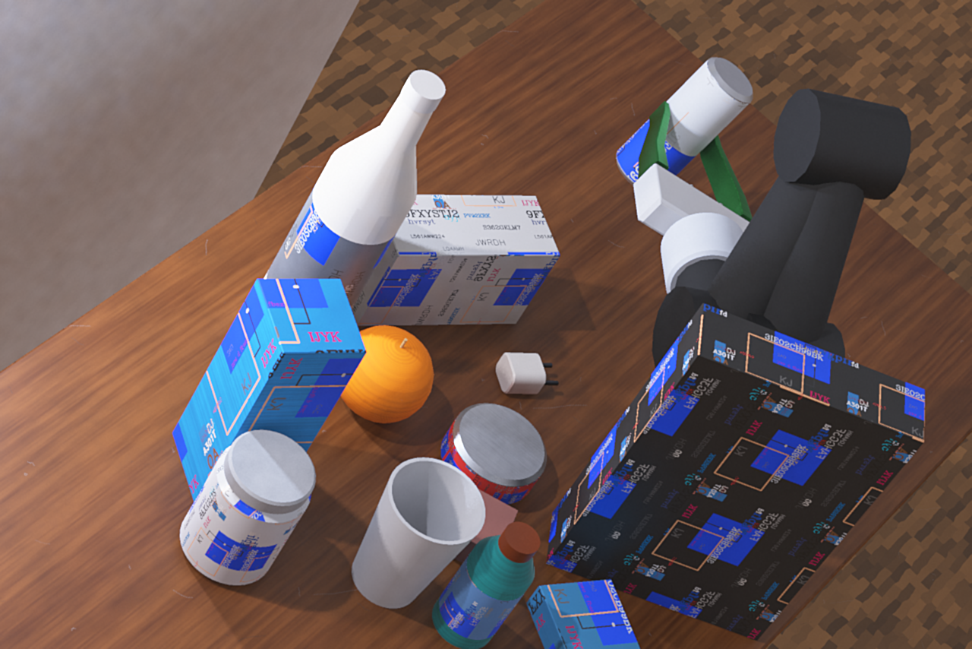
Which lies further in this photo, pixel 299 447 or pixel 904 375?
pixel 904 375

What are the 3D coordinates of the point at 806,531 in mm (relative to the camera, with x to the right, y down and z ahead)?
(258, 166, 2483)

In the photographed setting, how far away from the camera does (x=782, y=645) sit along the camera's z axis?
3.650 m

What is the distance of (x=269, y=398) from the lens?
7.694ft

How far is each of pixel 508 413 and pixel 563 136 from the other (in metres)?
0.396

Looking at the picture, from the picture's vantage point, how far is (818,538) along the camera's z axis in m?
2.487

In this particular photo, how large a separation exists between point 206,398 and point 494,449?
26.9cm

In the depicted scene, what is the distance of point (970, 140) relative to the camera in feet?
14.455

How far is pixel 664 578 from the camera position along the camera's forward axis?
2546 mm

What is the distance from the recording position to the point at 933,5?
4573 millimetres

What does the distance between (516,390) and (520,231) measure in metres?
0.136

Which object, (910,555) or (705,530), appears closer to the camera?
(705,530)

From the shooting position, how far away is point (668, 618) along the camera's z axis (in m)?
2.567

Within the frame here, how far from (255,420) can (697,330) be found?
34.6 centimetres

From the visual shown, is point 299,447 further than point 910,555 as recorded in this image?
No

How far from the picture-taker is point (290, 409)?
2368 mm

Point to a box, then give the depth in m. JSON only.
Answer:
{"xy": [735, 473], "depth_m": 2.443}

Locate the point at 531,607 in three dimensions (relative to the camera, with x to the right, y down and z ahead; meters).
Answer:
(0.037, 0.229, 2.507)
